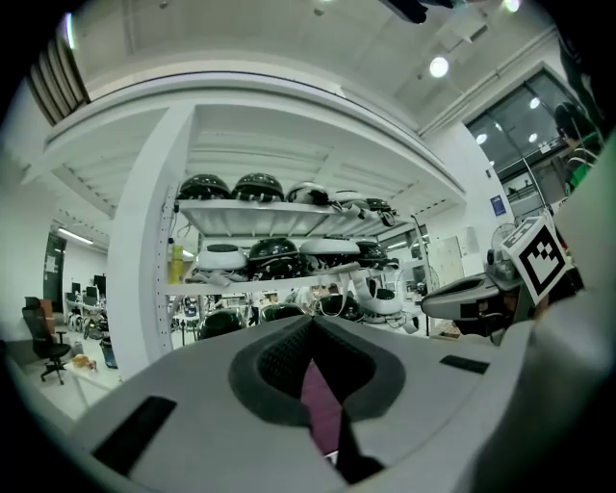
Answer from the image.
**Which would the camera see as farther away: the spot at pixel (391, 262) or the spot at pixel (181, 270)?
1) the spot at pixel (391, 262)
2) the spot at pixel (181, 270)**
1)

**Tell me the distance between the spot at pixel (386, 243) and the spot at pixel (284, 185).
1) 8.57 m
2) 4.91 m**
2)

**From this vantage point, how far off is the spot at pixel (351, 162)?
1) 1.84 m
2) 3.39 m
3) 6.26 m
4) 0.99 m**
1)

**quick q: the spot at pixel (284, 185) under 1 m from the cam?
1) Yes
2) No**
2)

